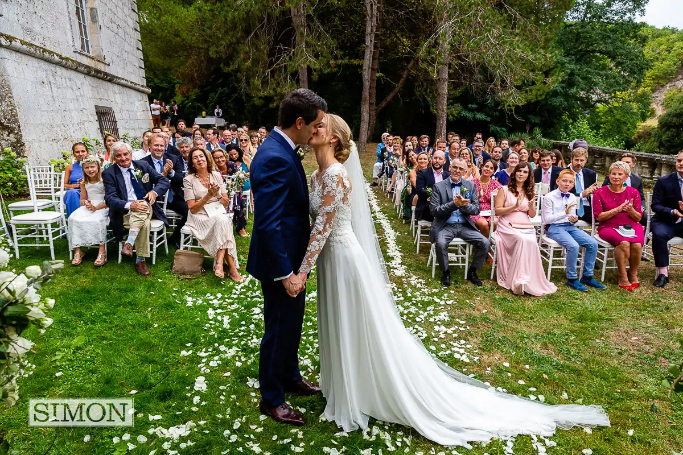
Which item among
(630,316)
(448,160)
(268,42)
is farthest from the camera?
(268,42)

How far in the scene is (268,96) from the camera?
24.6m

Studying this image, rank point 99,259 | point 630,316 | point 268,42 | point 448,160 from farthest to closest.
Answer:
point 268,42
point 448,160
point 99,259
point 630,316

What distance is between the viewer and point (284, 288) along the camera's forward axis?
286 cm

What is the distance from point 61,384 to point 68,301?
66.4 inches

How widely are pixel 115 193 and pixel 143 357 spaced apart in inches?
114

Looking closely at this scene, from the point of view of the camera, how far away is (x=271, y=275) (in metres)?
2.76

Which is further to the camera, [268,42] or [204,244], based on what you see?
[268,42]

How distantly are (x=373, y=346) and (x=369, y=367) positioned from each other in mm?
153

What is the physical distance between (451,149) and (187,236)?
5.48m

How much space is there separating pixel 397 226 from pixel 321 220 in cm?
645

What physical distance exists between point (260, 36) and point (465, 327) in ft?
54.8

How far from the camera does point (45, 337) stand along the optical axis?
4191mm

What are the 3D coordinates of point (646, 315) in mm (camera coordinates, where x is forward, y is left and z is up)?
(5047, -3697, -1072)

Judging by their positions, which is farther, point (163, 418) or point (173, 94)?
point (173, 94)

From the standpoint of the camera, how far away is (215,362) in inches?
154

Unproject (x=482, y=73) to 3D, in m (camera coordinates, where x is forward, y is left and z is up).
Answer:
(19.95, -6.77, 7.40)

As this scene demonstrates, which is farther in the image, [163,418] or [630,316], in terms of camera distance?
[630,316]

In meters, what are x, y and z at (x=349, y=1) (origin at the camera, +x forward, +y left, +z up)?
(20.83, -0.38, 11.30)

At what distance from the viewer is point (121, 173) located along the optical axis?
5926mm

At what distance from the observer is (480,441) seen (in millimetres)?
2953

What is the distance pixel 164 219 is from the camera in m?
6.39

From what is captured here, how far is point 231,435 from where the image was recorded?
2.98 m
